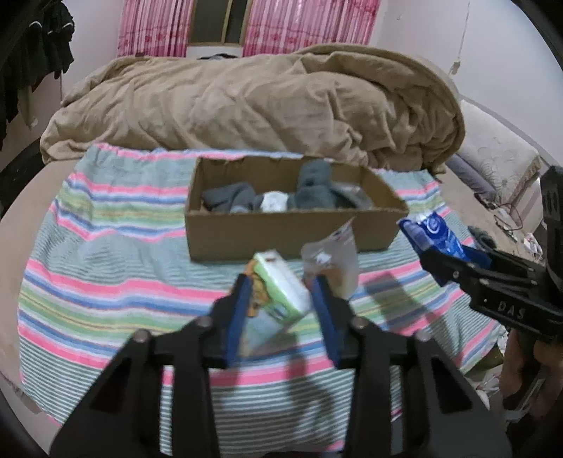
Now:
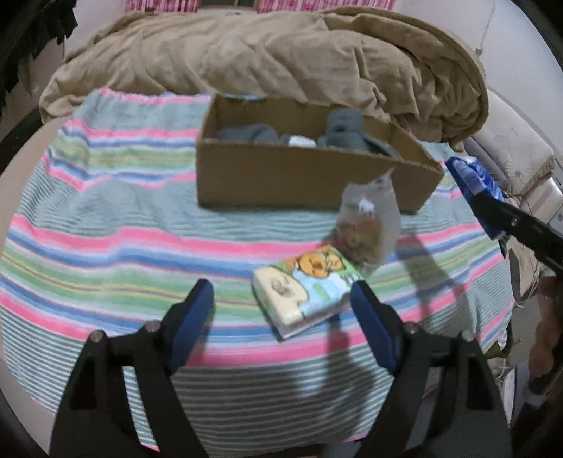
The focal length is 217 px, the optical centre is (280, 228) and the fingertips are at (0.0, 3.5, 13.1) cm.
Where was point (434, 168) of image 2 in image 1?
[398, 208]
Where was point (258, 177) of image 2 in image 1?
[236, 237]
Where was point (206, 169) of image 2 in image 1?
[193, 233]
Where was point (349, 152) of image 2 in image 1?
[309, 211]
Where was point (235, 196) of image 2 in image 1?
[219, 252]
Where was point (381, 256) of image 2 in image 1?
[345, 295]
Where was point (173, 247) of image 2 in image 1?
[171, 296]
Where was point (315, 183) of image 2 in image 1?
[284, 238]
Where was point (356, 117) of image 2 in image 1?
[324, 169]
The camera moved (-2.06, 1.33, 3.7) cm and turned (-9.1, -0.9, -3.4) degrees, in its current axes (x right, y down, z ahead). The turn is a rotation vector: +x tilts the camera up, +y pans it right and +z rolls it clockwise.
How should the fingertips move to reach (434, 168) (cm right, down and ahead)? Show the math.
Same point in image 1: (398, 208)
Lens distortion: too large to triangulate
Depth ≈ 19.8 cm
Right of the camera ≈ 18.0 cm
Down from the camera ≈ -7.0 cm
Offset = (right, down, depth) - fingertips = (18.0, -7.0, 19.8) - (0.0, 3.5, 13.1) = (18.0, -10.5, 6.7) cm
Between the fingers? no
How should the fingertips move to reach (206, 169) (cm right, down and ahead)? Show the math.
Same point in image 1: (193, 233)
Lens distortion: too large to triangulate
Depth ≈ 14.7 cm
Right of the camera ≈ -5.4 cm
Down from the camera ≈ -4.2 cm
Offset = (right, down, depth) - fingertips = (-5.4, -4.2, 14.7) - (0.0, 3.5, 13.1) = (-5.4, -7.7, 1.6) cm
Between the fingers? no
